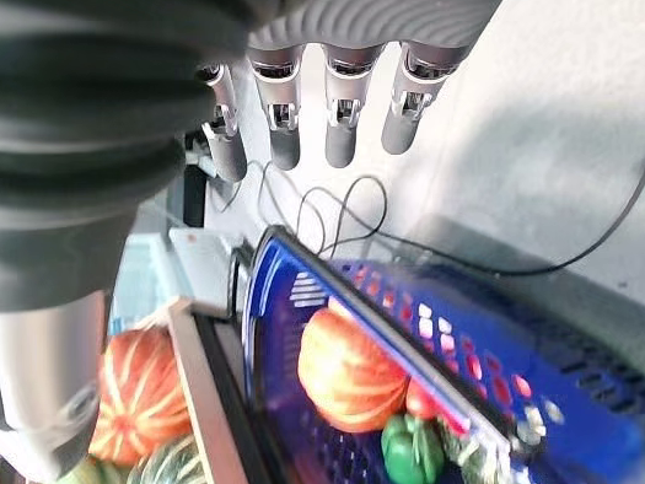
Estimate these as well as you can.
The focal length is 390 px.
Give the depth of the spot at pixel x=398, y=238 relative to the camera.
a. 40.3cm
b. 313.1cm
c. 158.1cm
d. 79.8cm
d

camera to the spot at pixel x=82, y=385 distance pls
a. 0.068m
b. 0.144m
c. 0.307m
a

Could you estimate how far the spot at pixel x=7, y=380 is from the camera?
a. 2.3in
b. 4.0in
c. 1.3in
a

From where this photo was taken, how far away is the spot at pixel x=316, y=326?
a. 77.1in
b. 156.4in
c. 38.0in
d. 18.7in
d

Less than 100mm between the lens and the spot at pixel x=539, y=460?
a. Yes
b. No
b

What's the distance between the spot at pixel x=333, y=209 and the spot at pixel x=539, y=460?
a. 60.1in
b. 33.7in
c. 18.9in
b

